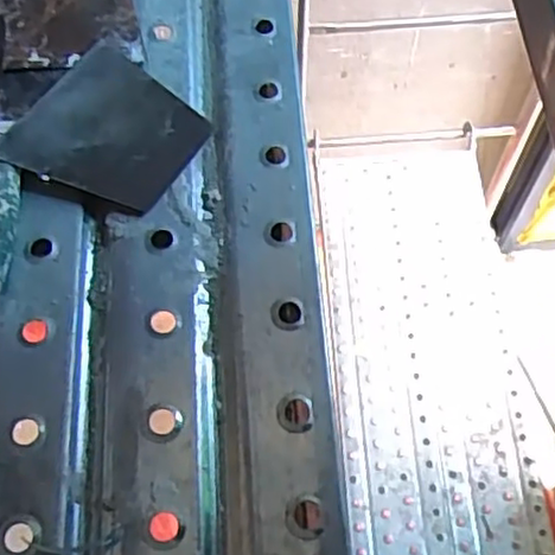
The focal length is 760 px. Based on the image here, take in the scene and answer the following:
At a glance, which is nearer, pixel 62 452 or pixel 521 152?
pixel 62 452

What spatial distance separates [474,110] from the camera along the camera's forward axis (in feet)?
8.296

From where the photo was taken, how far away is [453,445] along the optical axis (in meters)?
1.723

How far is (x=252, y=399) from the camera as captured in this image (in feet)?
1.272

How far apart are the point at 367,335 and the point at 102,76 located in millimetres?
1416

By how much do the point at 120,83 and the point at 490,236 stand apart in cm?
165.0

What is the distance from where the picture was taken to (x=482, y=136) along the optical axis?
2.127m

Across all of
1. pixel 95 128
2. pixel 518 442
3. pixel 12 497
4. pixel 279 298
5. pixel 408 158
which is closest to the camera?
pixel 12 497

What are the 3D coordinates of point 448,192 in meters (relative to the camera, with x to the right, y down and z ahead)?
(0.458, -0.227, 2.053)

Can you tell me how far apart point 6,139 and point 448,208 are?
1.705 metres

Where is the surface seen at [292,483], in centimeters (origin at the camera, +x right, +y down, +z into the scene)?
(0.7, 9.9, 36.7)

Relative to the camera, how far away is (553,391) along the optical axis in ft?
6.039

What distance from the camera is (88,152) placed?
0.447 metres

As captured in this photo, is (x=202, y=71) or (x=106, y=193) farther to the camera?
(x=202, y=71)

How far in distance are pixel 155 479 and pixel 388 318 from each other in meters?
1.531

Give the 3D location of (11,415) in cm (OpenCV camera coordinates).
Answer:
(-13.4, 7.0, 38.1)

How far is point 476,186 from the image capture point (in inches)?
81.46

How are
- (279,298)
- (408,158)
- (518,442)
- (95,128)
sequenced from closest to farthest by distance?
(279,298) < (95,128) < (518,442) < (408,158)

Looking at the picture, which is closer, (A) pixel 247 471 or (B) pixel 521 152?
(A) pixel 247 471

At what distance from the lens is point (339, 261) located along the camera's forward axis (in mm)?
1950

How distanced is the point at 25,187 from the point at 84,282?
7.1cm

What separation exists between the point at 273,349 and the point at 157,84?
0.194m

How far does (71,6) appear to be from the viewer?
0.507 meters
